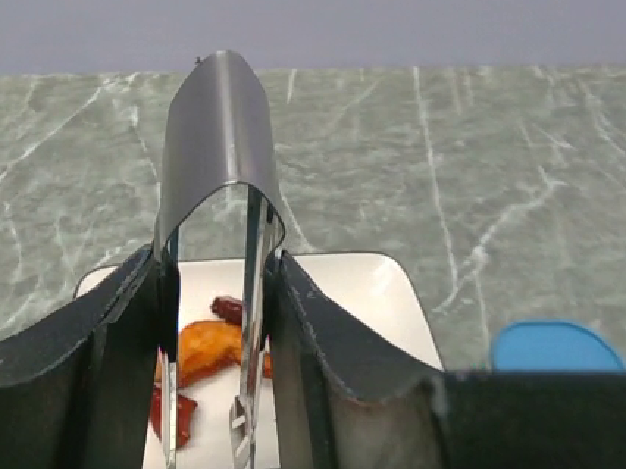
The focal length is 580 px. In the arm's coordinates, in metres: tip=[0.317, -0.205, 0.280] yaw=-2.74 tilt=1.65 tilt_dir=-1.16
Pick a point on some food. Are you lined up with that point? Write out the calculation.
Food: pixel (209, 344)
Spot straight below the gripper: (216, 258)
Gap right in the picture ≈ 0.012 m
Gap up in the picture ≈ 0.105 m, after correcting for the viewing angle (in raw pixels, the point is below the landing spot)
Picture right, in the arm's axes = (cos(yaw), sin(yaw)) = (cos(-2.74), sin(-2.74)) = (-0.920, -0.391)
Picture up, in the arm's axes = (-sin(yaw), cos(yaw)) = (0.391, -0.920)
Move = gap right × picture right + gap up × picture up = 0.012 × (-0.920, -0.391) + 0.105 × (0.391, -0.920) = (0.030, -0.101) m
Target = tip + move = (0.317, -0.205) + (0.030, -0.101) = (0.347, -0.306) m
Distance to move = √(0.030² + (-0.101)²) = 0.105 m
Lined up (within 0.02 m)? 0.105 ≥ 0.02, so no
